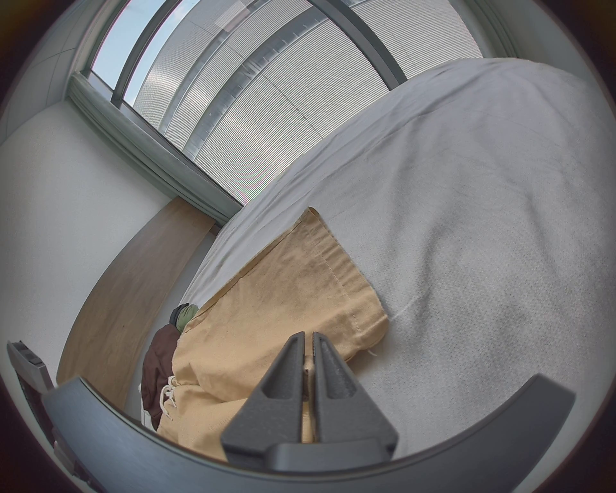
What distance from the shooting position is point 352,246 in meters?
0.17

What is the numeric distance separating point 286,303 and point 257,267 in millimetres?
134

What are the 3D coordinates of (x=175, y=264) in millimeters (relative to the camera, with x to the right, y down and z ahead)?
(-843, 115, 895)

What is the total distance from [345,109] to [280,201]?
2.726 ft

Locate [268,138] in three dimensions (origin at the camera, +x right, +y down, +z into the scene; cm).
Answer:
(-25.4, -70.6, 95.9)

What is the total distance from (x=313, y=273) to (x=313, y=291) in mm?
23

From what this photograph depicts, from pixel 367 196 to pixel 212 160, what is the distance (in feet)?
4.19

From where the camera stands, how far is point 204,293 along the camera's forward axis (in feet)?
1.65

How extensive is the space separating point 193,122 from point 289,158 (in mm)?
772

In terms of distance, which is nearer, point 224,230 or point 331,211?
point 331,211

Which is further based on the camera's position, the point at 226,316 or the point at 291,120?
the point at 291,120

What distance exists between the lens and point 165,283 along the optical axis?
2.622ft

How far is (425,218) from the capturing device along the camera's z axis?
0.13 meters

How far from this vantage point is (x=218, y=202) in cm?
116.2

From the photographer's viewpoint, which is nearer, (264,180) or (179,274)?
(179,274)

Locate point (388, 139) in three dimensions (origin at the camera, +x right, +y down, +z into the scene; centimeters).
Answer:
(15.8, -21.0, 27.0)

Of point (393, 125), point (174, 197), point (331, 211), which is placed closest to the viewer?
point (331, 211)

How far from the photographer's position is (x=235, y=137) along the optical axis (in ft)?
3.10

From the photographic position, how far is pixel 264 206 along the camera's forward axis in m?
0.63

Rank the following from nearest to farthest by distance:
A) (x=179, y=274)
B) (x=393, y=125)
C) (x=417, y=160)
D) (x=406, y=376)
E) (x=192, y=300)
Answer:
(x=406, y=376) → (x=417, y=160) → (x=393, y=125) → (x=192, y=300) → (x=179, y=274)

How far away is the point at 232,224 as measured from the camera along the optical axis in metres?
1.00

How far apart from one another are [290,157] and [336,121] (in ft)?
1.23

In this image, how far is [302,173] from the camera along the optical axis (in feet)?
1.80
